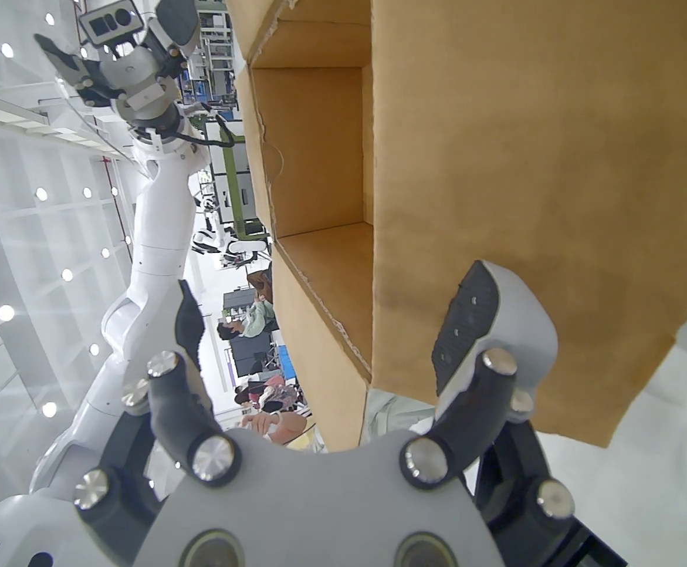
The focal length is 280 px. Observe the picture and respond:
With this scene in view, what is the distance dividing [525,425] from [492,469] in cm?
1.6

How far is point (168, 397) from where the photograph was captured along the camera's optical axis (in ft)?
0.225

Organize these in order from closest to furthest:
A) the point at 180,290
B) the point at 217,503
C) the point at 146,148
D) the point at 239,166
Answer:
1. the point at 217,503
2. the point at 180,290
3. the point at 146,148
4. the point at 239,166

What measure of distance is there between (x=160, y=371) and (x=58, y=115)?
7251 mm

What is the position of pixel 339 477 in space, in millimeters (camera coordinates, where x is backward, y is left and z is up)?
(-58, 1, -40)

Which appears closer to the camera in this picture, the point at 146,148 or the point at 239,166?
the point at 146,148

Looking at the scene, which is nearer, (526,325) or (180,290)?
(526,325)

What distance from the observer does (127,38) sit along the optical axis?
0.853 feet

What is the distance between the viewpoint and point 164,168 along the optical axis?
0.362 metres

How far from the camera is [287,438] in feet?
3.778

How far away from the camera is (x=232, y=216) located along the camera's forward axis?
1.867m

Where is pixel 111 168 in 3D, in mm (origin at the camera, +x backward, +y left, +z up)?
(-5876, 5391, 2636)

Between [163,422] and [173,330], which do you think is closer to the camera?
[163,422]

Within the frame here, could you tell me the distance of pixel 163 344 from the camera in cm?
8.4

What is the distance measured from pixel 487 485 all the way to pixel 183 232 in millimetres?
467

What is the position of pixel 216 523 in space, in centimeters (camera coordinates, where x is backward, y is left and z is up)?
(-5.2, 2.4, -4.5)

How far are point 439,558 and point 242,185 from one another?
1.938 metres

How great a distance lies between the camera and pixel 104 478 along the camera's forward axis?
6.1 centimetres

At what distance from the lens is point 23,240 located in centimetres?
404.6

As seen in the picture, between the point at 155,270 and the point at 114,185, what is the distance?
25.735ft

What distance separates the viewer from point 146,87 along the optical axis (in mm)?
259

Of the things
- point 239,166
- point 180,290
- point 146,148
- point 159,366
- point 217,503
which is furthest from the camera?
point 239,166

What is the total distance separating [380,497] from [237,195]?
190.0cm
